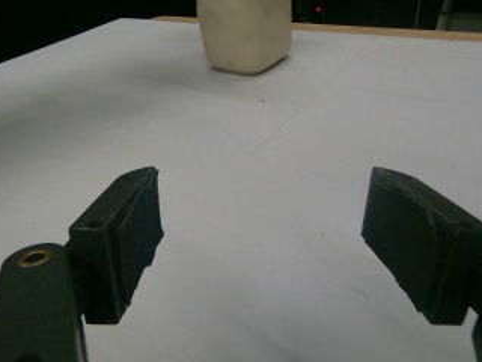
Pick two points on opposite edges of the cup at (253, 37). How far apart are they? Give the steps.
Actual size ≈ 9.6 cm
Edge pixels: (202, 37), (291, 37)
Size in pixels = 291 − 202 = 89 px
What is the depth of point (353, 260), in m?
0.16
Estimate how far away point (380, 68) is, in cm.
32.3
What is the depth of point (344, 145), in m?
0.23
